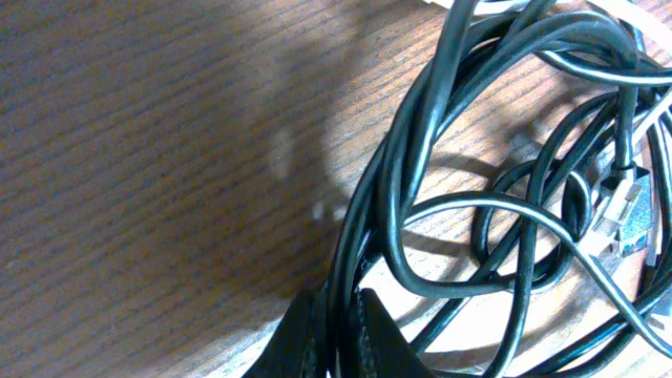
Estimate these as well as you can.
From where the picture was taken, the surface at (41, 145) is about 76mm away.
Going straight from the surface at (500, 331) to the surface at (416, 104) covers 102mm.
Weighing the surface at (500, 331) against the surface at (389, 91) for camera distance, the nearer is the surface at (389, 91).
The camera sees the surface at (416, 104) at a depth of 70mm.
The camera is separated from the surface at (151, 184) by 85mm.
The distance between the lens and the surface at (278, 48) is 90mm.
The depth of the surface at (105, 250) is 83mm.
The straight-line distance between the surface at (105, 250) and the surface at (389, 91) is 87mm.
